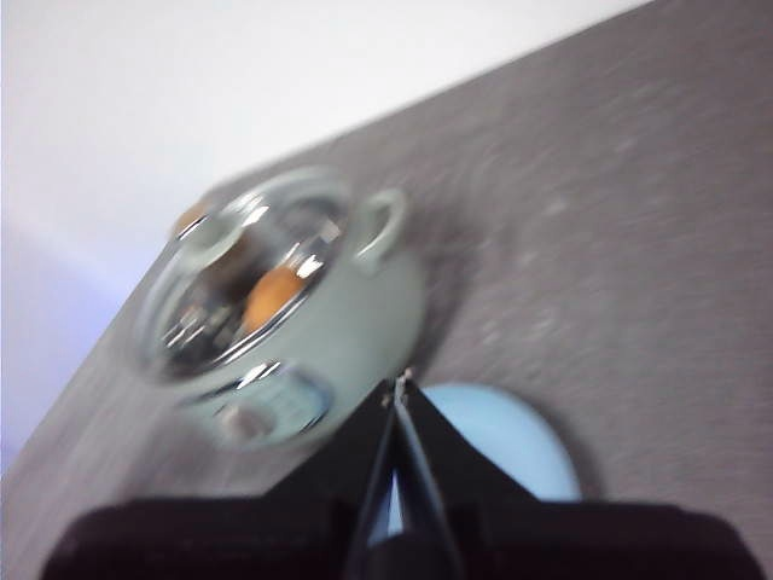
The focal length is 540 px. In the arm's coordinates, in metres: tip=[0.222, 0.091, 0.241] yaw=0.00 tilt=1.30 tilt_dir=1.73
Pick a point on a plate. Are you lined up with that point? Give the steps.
Plate: at (507, 440)
Where the gripper would land if lowered vertically: below the picture
Offset right in the picture ~ -0.033 m
Offset up in the picture ~ 0.135 m
Picture right, in the arm's axes = (cos(yaw), sin(yaw)) = (cos(0.00), sin(0.00)) = (1.000, 0.000)
Picture up, in the arm's axes = (-sin(yaw), cos(yaw)) = (0.000, 1.000)
Move = offset right * picture right + offset up * picture up = -0.033 * (1.000, 0.000) + 0.135 * (0.000, 1.000) = (-0.033, 0.135) m
New position = tip + move = (0.222, 0.091) + (-0.033, 0.135) = (0.189, 0.226) m
Distance to move = sqrt((-0.033)**2 + 0.135**2) = 0.139 m
Lined up (within 0.02 m)? 0.139 >= 0.02, so no
